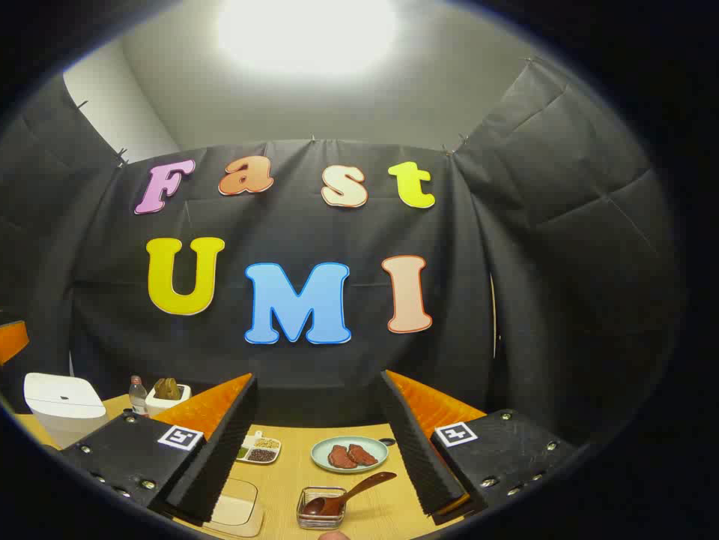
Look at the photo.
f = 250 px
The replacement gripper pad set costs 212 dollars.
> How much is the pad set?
212 dollars
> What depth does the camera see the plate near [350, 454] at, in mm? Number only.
444
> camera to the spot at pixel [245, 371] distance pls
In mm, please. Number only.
685
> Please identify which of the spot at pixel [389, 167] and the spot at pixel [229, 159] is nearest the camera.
spot at pixel [229, 159]
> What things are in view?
Gripper jaws, colourful letters, black curtain, plate of food, spoon, small basket, divided dish, bottle, white bin
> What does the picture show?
A fisheye view past two black and orange gripper jaws shows a table with food and dishes in front of a black curtain decorated with colourful letters.
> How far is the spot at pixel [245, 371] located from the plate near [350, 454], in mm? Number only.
471
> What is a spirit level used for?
It is used to check whether a surface is level or upright.
